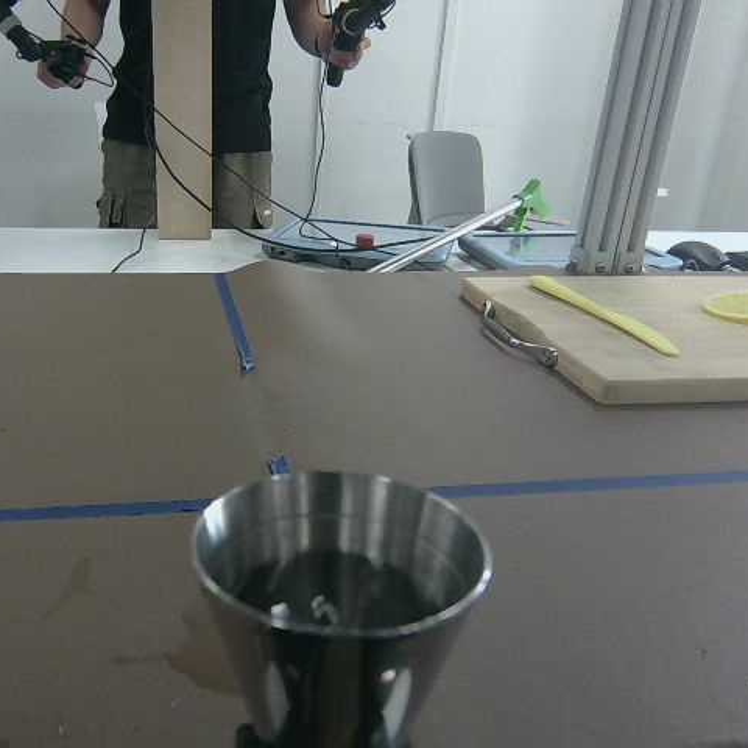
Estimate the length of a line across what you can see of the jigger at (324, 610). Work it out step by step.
Actual size ≈ 6.5 cm
Opposite edges: (212, 610), (468, 610)
Size in pixels = 468 - 212 = 256 px
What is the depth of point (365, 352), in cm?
52.3
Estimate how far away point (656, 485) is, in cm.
36.6
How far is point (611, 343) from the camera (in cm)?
50.9
